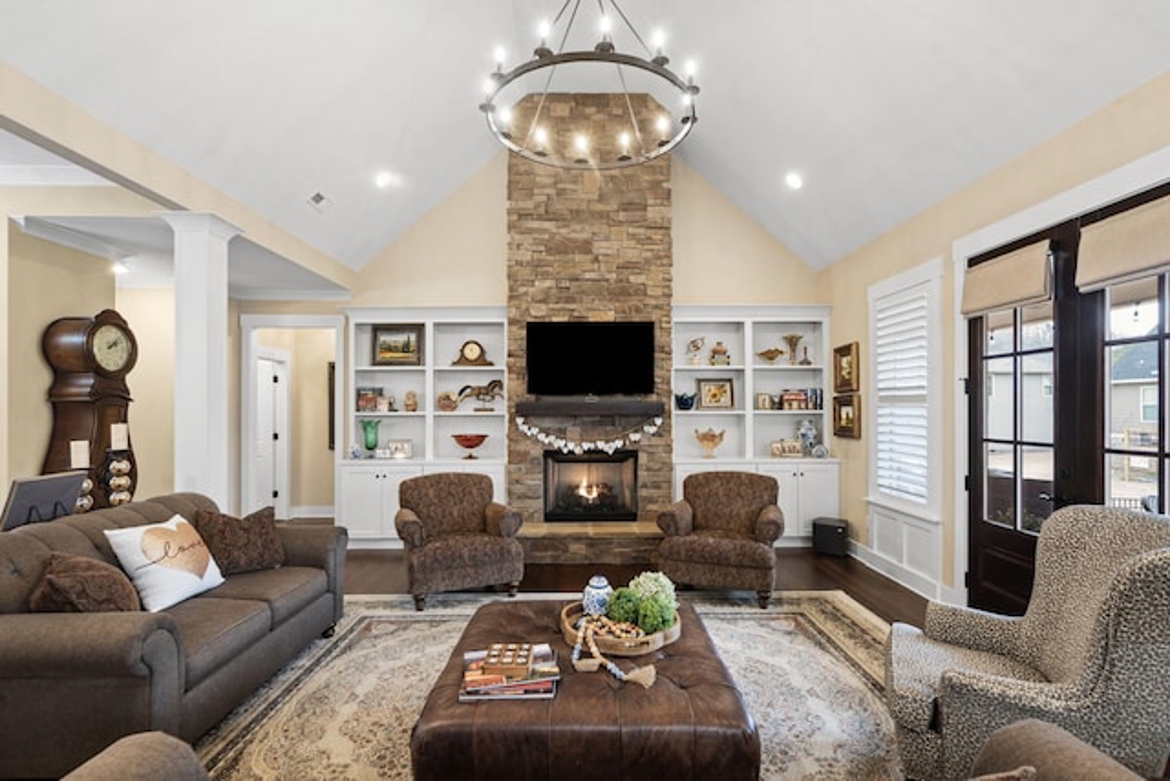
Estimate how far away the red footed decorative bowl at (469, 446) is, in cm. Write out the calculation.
Opposite edges: (451, 437), (488, 437)
True size ≈ 37.8 cm
Size in pixels = 488 - 451 = 37 px
Focal length ≈ 600 px
Depth = focal length * true size / size in pixels = 600 * 37.8 / 37 = 613.0 cm
